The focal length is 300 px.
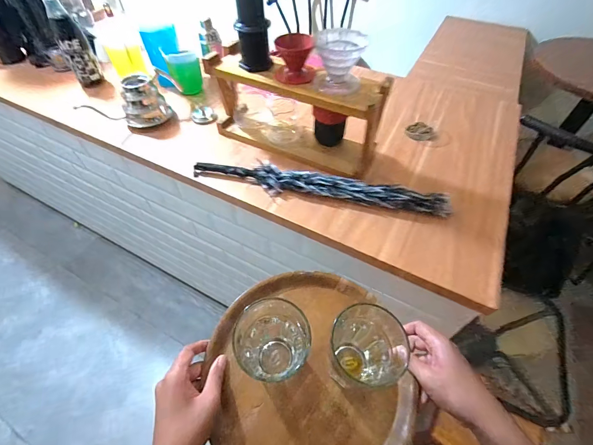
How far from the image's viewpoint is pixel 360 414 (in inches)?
15.73

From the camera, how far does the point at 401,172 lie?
2.565 feet

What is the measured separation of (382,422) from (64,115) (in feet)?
3.660

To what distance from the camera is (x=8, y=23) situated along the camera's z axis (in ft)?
3.467

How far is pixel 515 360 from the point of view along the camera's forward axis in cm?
95.7

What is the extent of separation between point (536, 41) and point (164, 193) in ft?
6.234

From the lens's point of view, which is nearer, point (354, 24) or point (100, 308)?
point (100, 308)

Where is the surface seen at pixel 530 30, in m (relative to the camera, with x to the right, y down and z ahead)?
(1.197, -0.982, 1.514)

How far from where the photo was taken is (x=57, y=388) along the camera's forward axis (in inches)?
52.35

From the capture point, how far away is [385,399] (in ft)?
1.339

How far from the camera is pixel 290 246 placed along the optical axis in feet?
2.538

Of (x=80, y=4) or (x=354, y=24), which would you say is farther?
(x=354, y=24)

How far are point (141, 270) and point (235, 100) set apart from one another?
121.1 centimetres

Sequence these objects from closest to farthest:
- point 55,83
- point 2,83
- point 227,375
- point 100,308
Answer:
point 227,375 → point 2,83 → point 55,83 → point 100,308

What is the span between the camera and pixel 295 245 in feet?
2.487

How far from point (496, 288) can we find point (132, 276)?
1660mm

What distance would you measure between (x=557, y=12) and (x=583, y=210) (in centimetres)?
90.8

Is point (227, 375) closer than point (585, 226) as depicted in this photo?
Yes

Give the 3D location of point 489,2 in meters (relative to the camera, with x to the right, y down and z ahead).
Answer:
(1.080, -1.227, 1.654)

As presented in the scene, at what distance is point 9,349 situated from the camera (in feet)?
4.689

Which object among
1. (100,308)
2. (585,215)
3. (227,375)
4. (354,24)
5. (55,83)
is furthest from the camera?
(354,24)

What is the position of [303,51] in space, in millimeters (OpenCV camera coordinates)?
(15, -381, 660)

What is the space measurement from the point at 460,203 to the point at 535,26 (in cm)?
146.0
